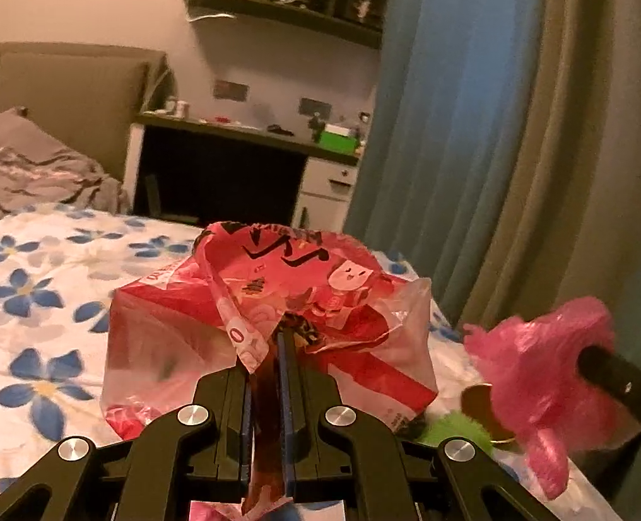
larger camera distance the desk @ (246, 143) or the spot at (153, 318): desk @ (246, 143)
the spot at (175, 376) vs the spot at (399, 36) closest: spot at (175, 376)
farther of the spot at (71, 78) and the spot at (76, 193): spot at (71, 78)
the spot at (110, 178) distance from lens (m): 1.4
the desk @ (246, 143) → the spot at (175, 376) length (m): 1.6
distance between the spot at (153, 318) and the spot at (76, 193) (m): 1.3
